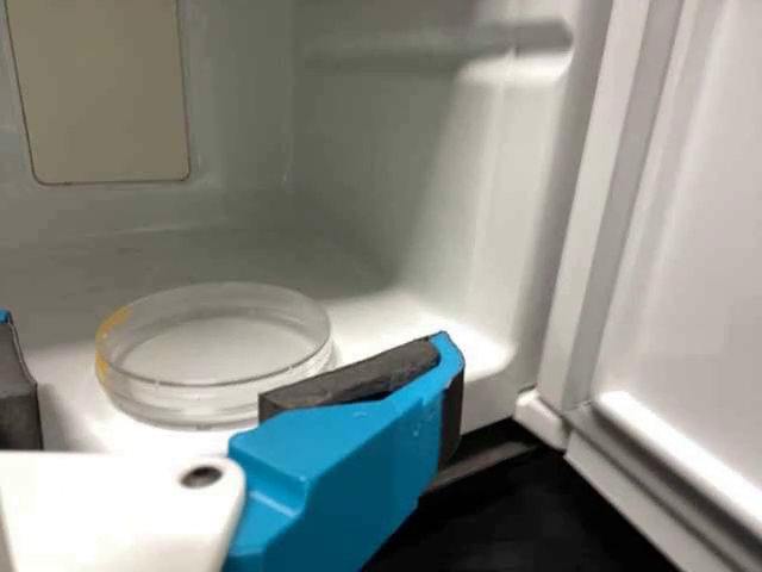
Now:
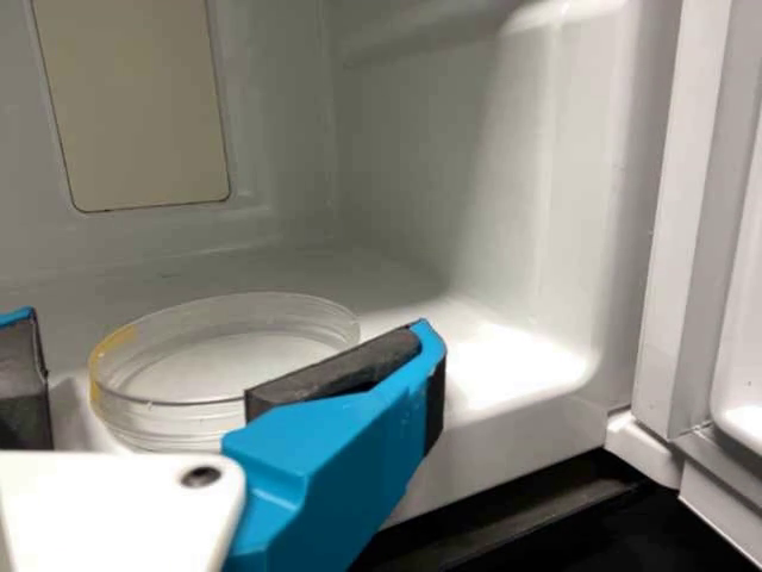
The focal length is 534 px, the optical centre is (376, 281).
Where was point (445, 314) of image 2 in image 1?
[393, 304]
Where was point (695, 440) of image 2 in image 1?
[580, 414]
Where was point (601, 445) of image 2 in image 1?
[511, 415]
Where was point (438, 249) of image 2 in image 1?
[388, 246]
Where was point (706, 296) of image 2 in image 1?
[594, 310]
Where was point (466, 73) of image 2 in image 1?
[423, 102]
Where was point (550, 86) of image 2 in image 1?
[494, 132]
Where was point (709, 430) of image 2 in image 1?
[589, 408]
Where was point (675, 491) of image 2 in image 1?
[563, 451]
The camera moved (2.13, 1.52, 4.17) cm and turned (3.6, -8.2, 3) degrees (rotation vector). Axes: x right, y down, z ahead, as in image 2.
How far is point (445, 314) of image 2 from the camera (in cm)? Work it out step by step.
Match in image 1: (393, 304)
Lens distortion: small
Corrected for the turn = (393, 304) rotated by (-3.6, 8.2, -3) degrees = (473, 335)
Parallax in x = 473 − 445 = 28 px
Pixels from centre = 473 − 376 = 97 px
Depth = (focal length × move right − pixels from centre × move ahead) / parallax = (534 × 2.13 − 97 × 4.17) / 28 = (1137.42 − 404.49) / 28 = 732.93 / 28 = 26.2 cm
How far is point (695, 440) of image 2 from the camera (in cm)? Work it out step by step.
Match in image 1: (580, 414)
Lens distortion: small
Corrected for the turn = (580, 414) rotated by (-3.6, 8.2, -3) degrees = (687, 447)
Parallax in x = 687 − 695 = -8 px, too small to triangulate
Estimated depth ≈ 17.0 cm
